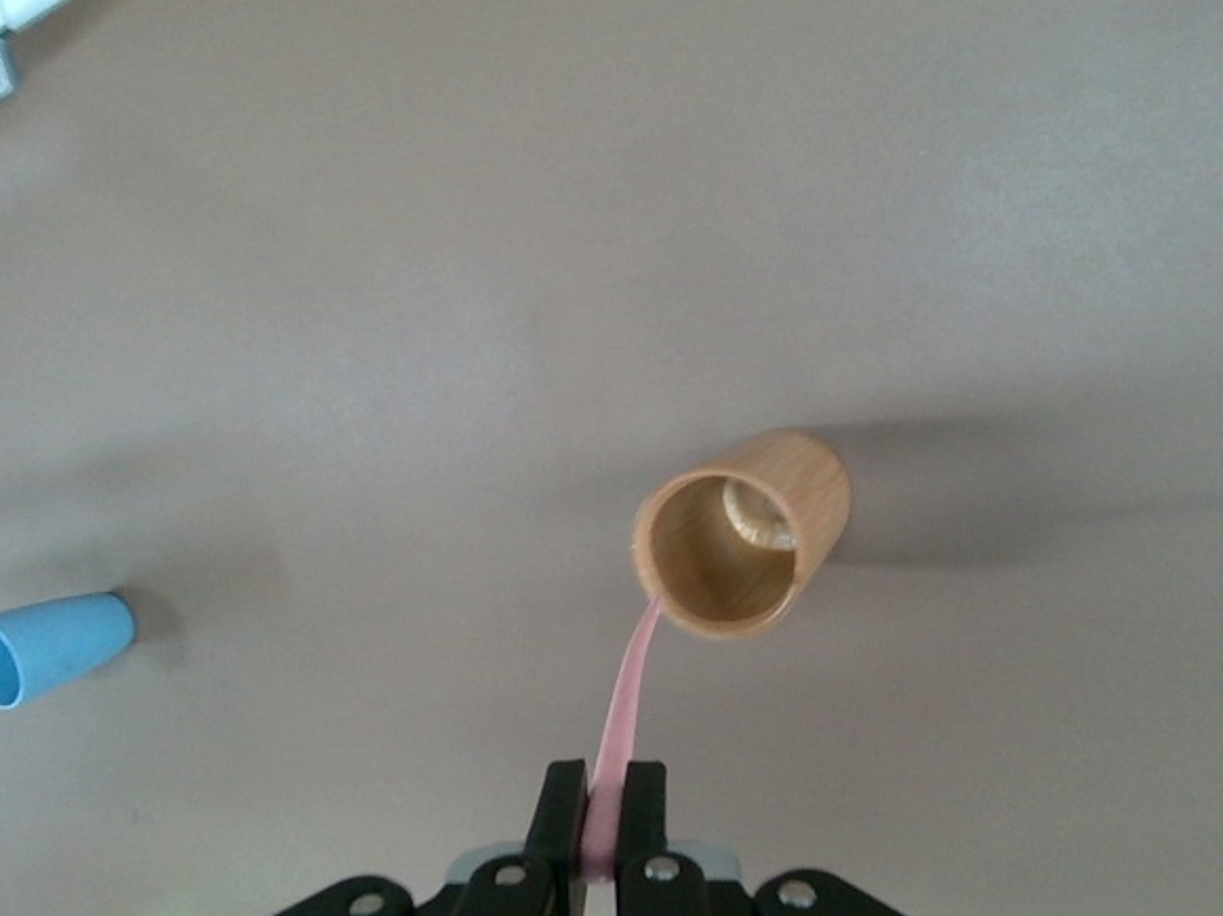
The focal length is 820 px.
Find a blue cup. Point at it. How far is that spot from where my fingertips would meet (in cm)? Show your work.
Where the fingertips would meet: at (606, 805), depth ≈ 16.4 cm
Blue cup: at (38, 647), depth ≈ 65.8 cm
Forward = object depth - fingertip depth = 65.8 - 16.4 = 49.4 cm
Right of the fingertips ≈ -49.6 cm
Down from the fingertips ≈ 5.4 cm
Straight-line distance = sqrt(forward^2 + right^2 + down^2) = sqrt(49.4^2 + (-49.6)^2 + 5.4^2) = 70.2 cm
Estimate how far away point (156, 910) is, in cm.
85.6
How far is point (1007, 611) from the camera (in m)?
0.45
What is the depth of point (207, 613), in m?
0.71
